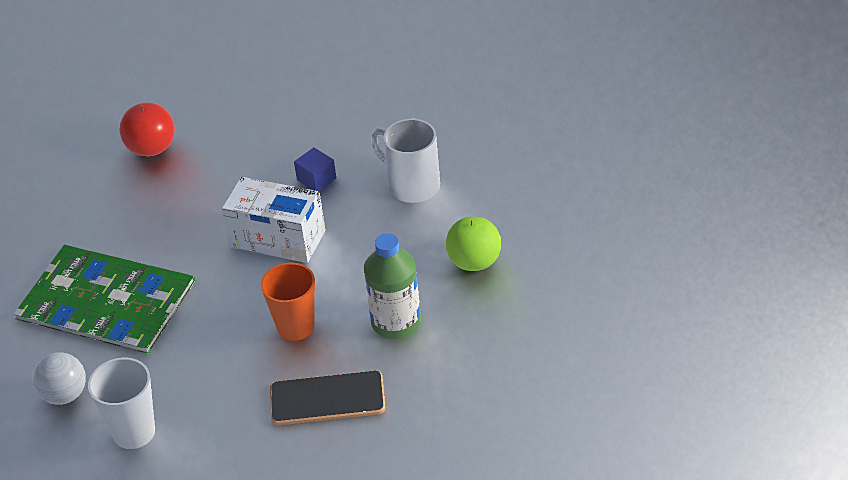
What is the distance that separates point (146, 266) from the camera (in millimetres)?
2443

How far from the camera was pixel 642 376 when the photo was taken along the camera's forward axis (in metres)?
2.25

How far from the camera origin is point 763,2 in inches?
109.33

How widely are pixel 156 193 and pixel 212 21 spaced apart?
1.312 feet

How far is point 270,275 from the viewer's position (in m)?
2.32

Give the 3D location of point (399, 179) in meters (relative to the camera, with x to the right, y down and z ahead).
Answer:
(-0.034, -0.085, 2.486)

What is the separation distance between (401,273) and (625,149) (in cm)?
47.0

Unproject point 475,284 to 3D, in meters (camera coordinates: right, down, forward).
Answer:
(0.069, 0.060, 2.389)

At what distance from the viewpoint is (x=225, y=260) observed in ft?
8.05

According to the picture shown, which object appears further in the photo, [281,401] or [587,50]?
[587,50]

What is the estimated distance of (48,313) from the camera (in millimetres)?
2392

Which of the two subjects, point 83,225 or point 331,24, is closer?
point 83,225

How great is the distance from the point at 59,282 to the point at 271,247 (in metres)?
0.29

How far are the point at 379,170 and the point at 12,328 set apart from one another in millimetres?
563

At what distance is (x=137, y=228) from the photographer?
2.51m

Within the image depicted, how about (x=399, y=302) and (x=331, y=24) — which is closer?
(x=399, y=302)

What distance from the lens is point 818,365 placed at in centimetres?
224.7
